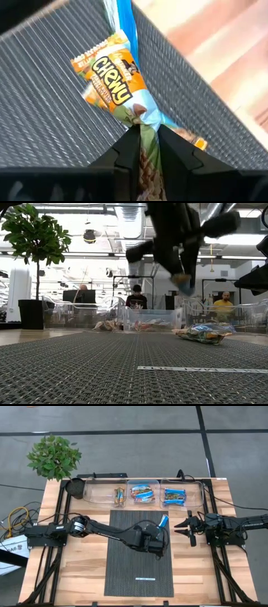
Identify whichever of the wrapped bar at (x=118, y=83) and pixel (x=4, y=162) lies farther from the camera.
Answer: pixel (x=4, y=162)
Which one's further back, pixel (x=118, y=58) or pixel (x=188, y=68)?
Answer: pixel (x=188, y=68)
depth of pixel (x=256, y=16) relative to pixel (x=152, y=160), how much more
In mm, please. Digits only.
Answer: 156
What's the distance from my viewpoint to pixel (x=205, y=56) (mm)? Digits only.
Answer: 229
Guess how far pixel (x=205, y=54) is from the lens. In mm, please. Digits only.
Answer: 230
